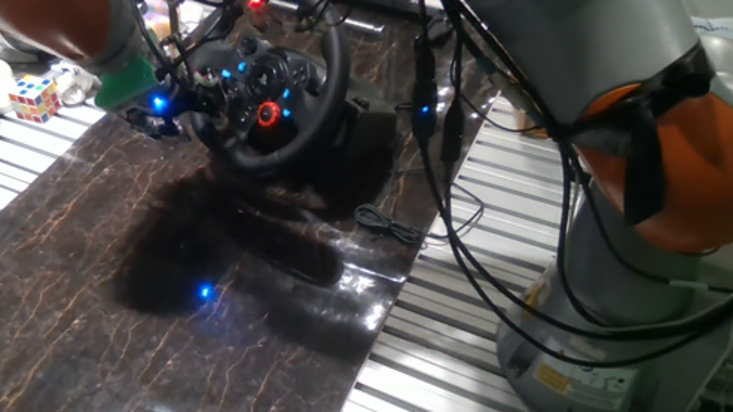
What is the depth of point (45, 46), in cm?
70.5
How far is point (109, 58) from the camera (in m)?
0.752
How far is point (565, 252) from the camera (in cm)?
68.7
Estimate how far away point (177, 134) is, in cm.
99.3
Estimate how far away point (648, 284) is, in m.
0.638
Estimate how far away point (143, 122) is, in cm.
94.6
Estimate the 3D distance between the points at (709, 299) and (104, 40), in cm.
65.3
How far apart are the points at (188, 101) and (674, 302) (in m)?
0.625
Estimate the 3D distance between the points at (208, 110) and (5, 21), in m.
0.343
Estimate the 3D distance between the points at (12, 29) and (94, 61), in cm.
9.9
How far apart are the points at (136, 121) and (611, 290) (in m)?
0.630
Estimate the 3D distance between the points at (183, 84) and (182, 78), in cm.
0.8
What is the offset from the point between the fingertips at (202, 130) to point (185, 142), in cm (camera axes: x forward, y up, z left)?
-0.4, -1.8, 2.6
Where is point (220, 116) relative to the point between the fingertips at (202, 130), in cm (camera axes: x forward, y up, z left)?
-3.0, 1.5, -3.0
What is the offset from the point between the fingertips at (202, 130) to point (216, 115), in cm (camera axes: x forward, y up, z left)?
-3.6, 1.6, -2.4
